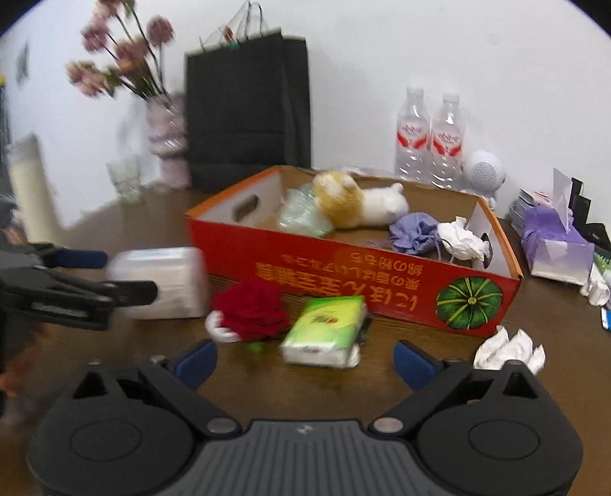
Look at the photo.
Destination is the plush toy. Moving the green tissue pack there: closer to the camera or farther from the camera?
farther
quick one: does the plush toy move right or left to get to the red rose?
left
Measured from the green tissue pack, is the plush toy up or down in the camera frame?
up
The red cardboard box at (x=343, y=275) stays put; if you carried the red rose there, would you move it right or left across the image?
right
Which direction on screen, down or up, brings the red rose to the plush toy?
up
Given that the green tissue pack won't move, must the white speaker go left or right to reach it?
left
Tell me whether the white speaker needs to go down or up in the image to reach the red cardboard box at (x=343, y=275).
down
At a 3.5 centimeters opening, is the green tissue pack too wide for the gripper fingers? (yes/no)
yes
